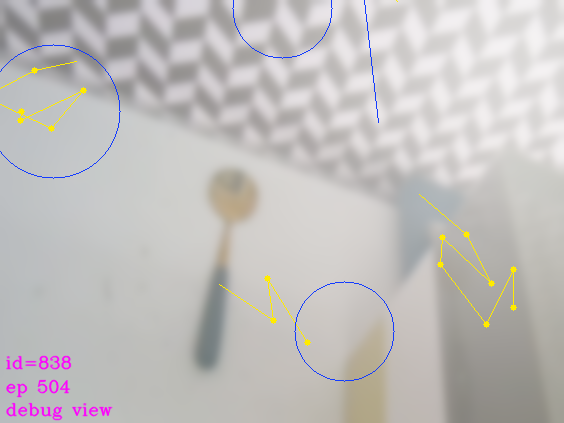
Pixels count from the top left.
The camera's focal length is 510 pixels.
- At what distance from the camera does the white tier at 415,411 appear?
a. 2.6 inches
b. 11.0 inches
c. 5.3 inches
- b. 11.0 inches
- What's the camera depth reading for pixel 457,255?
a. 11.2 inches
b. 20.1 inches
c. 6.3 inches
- a. 11.2 inches
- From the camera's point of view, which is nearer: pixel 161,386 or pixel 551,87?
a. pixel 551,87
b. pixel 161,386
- b. pixel 161,386
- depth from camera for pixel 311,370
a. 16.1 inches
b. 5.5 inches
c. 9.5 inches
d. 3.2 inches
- a. 16.1 inches
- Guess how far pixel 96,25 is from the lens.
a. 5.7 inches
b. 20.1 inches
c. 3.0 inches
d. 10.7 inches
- b. 20.1 inches
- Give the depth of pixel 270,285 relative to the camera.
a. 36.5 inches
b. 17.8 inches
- b. 17.8 inches
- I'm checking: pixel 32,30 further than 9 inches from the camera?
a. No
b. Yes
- b. Yes
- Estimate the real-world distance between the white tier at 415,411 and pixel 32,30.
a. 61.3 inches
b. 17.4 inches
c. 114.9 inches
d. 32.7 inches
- b. 17.4 inches
